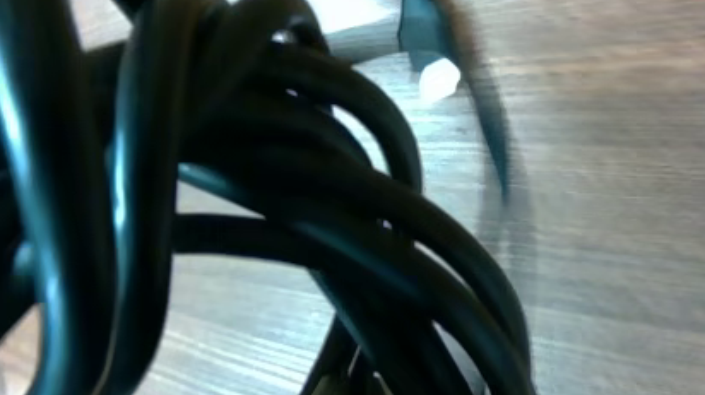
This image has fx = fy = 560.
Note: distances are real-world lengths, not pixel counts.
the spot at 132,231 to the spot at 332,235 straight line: 29mm
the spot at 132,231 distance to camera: 63mm
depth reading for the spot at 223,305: 328mm
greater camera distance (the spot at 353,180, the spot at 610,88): the spot at 610,88
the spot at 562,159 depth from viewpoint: 198mm
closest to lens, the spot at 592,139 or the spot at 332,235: the spot at 332,235
